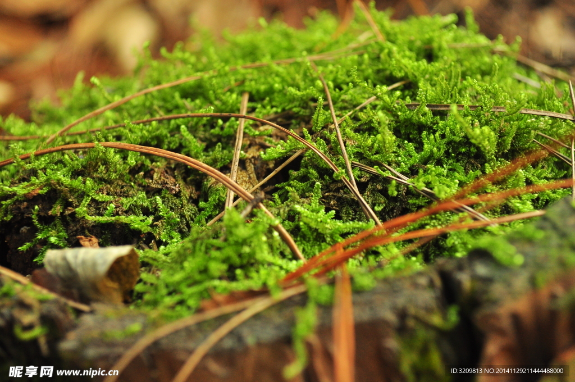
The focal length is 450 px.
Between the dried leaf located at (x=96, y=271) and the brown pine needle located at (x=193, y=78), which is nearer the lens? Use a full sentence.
Of the brown pine needle located at (x=193, y=78) and the dried leaf located at (x=96, y=271), the shallower in depth is the dried leaf.
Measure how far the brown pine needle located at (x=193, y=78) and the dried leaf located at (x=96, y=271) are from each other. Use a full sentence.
Measured in 3D, the distance from the brown pine needle located at (x=193, y=78) to the dried leaf located at (x=96, y=271) is 8.5 centimeters.
